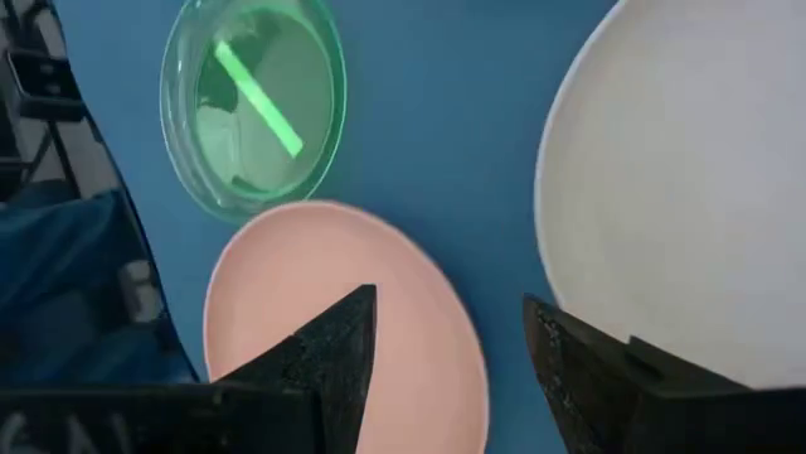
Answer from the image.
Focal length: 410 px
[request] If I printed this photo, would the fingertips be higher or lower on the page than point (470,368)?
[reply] higher
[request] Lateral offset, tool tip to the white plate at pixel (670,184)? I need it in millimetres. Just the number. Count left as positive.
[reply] -101
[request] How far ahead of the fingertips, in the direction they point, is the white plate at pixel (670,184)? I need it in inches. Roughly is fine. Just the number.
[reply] 3
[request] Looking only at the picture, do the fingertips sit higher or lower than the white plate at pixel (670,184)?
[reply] lower
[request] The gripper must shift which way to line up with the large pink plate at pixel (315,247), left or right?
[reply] left
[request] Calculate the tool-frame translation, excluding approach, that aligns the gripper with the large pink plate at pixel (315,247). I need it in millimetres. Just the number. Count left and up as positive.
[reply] (69, -48)
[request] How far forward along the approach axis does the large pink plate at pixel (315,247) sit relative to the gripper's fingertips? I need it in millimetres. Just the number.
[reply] 149
